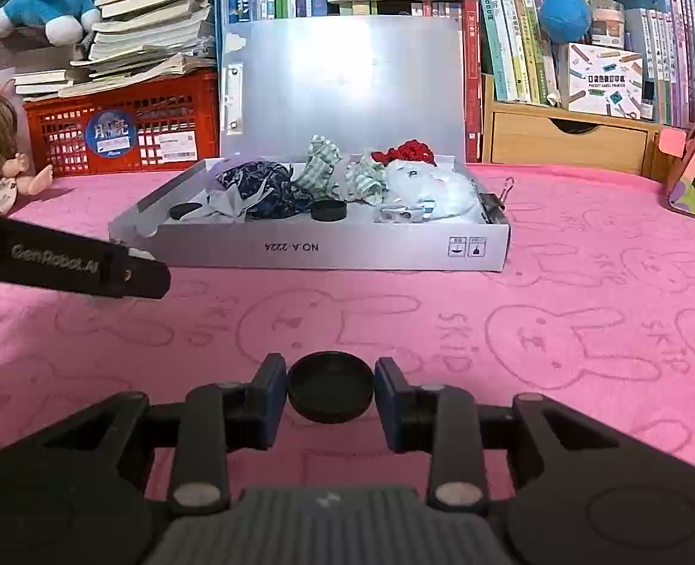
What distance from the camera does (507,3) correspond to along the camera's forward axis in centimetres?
52.1

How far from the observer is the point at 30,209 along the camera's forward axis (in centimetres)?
47.8

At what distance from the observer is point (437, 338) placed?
24.1 centimetres

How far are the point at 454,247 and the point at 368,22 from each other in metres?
0.390

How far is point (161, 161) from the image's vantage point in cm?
61.1

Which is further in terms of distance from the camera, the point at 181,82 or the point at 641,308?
the point at 181,82

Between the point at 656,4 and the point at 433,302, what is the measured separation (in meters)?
0.606

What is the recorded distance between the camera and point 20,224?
104 millimetres

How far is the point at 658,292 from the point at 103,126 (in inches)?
29.19

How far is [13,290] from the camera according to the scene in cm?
28.9

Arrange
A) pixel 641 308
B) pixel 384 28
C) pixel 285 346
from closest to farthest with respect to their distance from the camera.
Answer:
pixel 285 346 < pixel 641 308 < pixel 384 28

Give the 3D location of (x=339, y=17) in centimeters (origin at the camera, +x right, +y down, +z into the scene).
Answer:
(-0.7, -35.0, 51.9)

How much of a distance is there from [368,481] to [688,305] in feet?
0.876

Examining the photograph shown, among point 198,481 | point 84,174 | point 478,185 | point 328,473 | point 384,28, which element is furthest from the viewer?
point 84,174

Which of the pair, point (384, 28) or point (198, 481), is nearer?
point (198, 481)

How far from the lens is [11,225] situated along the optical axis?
0.101m

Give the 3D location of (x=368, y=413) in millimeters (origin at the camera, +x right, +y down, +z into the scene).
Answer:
(10, 58, 191)

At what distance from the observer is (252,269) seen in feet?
1.030

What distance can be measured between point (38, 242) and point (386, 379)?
0.355ft

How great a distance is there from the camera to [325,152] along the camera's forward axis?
16.25 inches

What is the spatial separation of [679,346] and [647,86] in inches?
18.15

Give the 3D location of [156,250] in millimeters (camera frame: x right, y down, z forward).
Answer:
(-142, -23, 312)

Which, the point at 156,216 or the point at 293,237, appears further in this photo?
the point at 156,216
